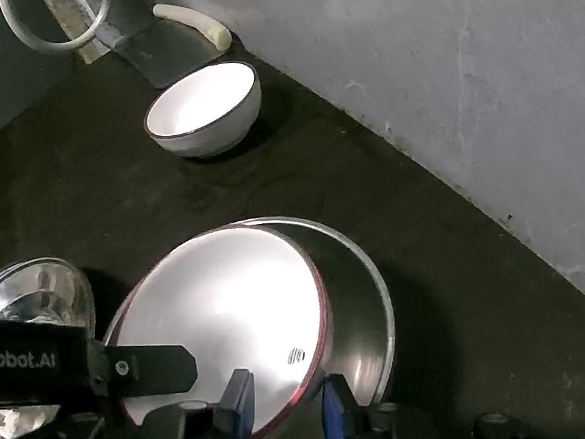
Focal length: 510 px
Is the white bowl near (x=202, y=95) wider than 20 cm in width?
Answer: No.
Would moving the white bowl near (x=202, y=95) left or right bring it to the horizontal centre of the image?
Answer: right
